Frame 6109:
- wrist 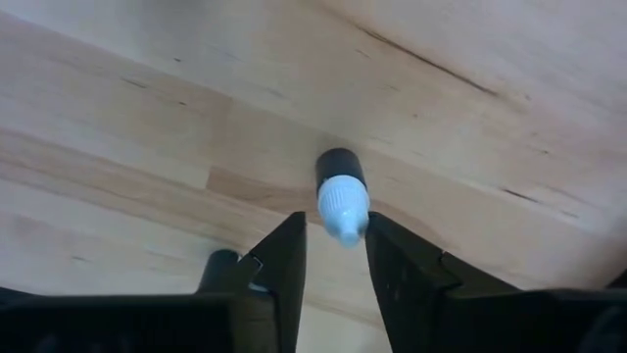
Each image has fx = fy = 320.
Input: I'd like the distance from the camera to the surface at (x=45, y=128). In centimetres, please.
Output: 12.4 centimetres.
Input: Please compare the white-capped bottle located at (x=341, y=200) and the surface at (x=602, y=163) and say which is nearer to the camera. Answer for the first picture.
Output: The white-capped bottle located at (x=341, y=200).
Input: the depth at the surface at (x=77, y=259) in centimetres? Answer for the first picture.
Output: 15.7 centimetres.
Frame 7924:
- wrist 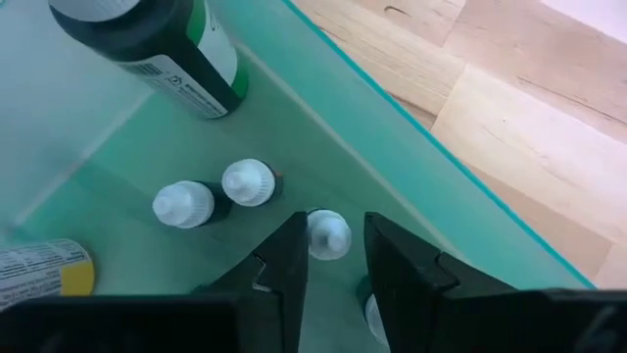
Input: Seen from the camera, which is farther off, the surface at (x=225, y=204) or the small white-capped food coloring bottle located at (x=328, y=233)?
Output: The surface at (x=225, y=204).
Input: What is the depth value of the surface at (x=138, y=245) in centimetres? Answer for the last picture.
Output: 15.2 centimetres.
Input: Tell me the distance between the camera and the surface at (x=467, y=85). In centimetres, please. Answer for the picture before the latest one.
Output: 12.1 centimetres.
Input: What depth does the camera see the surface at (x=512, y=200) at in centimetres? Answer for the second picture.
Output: 14.7 centimetres.
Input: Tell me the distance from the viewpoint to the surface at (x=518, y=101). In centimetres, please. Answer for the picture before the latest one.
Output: 12.4 centimetres.
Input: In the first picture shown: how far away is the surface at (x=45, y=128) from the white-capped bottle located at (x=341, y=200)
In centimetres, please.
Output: 11.9 centimetres.
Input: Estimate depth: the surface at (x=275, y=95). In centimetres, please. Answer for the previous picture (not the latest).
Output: 12.1 centimetres.
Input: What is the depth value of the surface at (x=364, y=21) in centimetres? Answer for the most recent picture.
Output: 15.6 centimetres.
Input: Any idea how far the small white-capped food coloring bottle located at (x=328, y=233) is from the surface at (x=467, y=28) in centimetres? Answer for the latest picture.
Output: 12.8 centimetres.
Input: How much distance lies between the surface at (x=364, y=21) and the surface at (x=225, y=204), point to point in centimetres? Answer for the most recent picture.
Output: 11.0 centimetres.
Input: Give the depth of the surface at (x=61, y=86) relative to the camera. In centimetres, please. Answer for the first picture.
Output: 11.7 centimetres.
